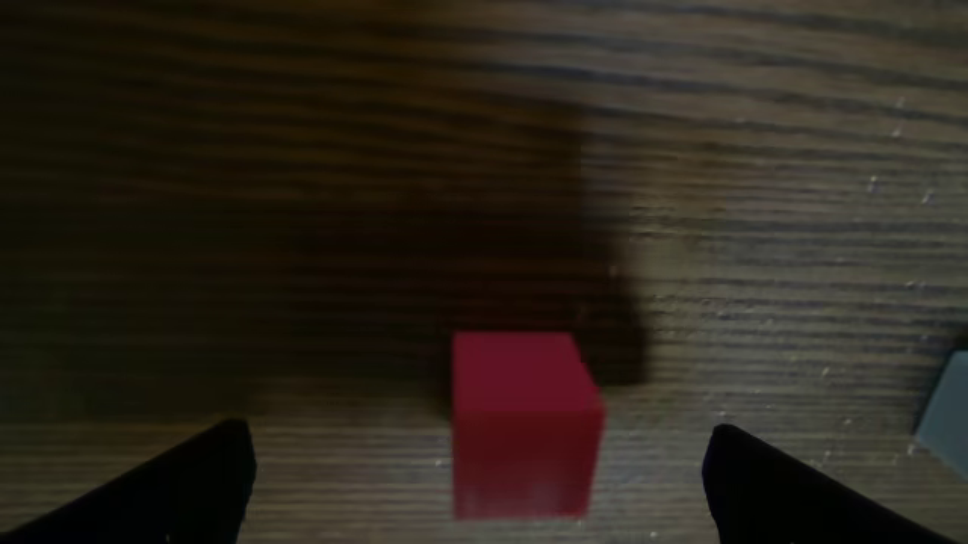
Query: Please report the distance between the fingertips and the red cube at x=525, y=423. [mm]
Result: About 19 mm
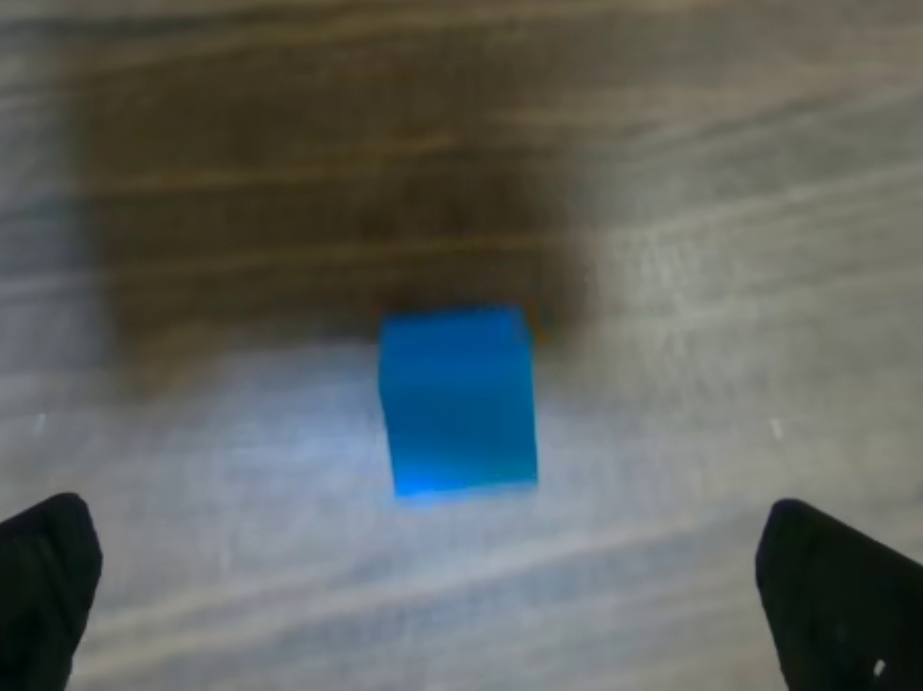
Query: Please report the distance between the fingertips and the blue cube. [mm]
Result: About 23 mm
